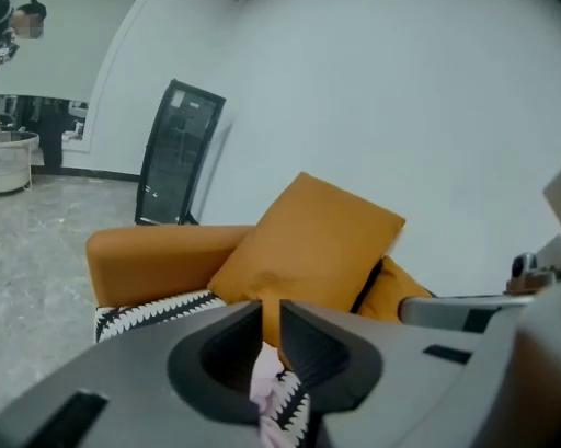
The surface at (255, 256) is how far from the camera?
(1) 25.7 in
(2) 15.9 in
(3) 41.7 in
2
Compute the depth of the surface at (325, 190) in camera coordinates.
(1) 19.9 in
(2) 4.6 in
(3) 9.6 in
1
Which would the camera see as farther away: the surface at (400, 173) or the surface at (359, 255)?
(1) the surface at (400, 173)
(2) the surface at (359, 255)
1
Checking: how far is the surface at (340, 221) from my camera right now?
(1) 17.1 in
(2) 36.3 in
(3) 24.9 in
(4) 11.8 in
1
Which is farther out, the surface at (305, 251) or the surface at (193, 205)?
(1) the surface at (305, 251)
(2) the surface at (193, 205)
2
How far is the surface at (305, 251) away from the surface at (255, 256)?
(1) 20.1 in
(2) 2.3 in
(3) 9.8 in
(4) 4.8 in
4
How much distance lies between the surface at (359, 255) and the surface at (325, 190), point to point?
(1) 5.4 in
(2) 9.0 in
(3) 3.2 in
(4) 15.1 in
2
